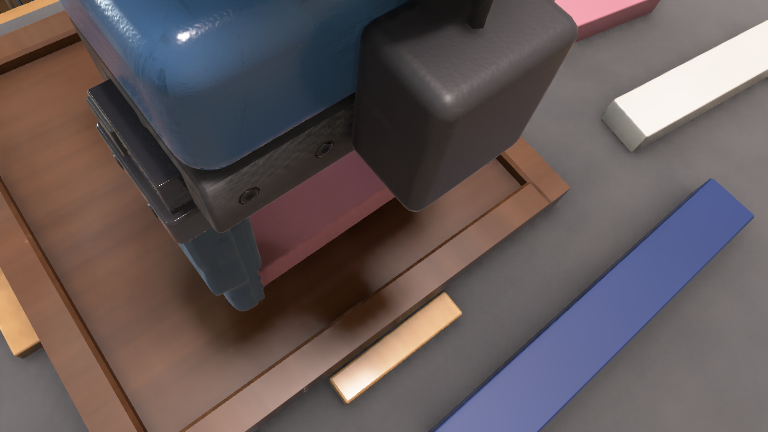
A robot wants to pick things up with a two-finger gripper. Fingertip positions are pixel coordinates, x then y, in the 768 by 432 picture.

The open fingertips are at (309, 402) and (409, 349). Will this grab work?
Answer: No

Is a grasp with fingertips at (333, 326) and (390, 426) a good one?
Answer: Yes

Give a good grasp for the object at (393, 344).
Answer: [[371, 313], [424, 382]]

